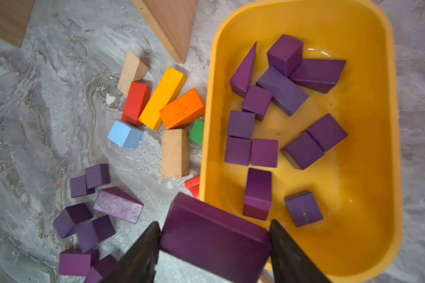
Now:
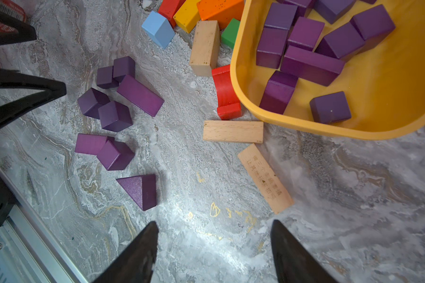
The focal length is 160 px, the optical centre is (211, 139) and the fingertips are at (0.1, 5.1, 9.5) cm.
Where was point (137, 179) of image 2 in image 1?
out of view
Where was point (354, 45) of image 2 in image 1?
[315, 156]
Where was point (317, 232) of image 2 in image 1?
out of view
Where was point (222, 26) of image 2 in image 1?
[187, 127]
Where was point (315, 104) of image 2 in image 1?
[289, 208]
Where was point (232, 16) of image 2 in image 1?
[195, 118]
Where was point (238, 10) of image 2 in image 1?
[200, 113]
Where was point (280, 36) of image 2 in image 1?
[244, 145]
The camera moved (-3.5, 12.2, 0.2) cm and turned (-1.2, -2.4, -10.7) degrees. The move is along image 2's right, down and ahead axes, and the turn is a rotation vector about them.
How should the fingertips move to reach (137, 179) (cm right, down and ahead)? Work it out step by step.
Match in image 1: out of view, so can't triangulate
Depth ≈ 20.4 cm
Right of the camera ≈ -9.5 cm
Down from the camera ≈ 4.8 cm
From the fingertips = (right, down, depth) − fingertips = (-9.5, 4.8, 20.4) − (0.1, 5.1, 9.5) = (-9.6, -0.3, 10.9) cm
Would closing now pinch that exact spot? no
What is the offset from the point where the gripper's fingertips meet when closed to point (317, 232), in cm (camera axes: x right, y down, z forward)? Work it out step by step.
Match in image 1: out of view, so can't triangulate
Depth ≈ 17.7 cm
Right of the camera ≈ 11.7 cm
Down from the camera ≈ 9.7 cm
From the fingertips = (right, down, depth) − fingertips = (11.7, 9.7, 17.7) − (0.1, 5.1, 9.5) = (11.6, 4.6, 8.2) cm
Would closing now pinch that exact spot? no
